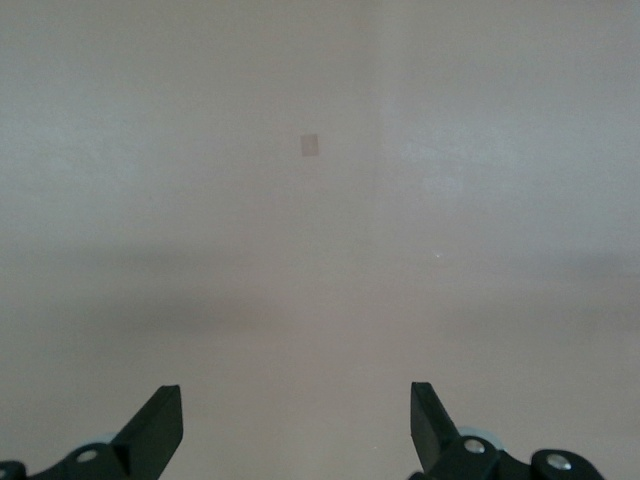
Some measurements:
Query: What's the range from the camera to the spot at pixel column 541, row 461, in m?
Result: It's about 0.095 metres away.
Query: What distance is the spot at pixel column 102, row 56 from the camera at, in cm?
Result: The camera is 51.6 centimetres from the spot at pixel column 102, row 56.
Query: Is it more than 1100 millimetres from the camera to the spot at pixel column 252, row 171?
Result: no
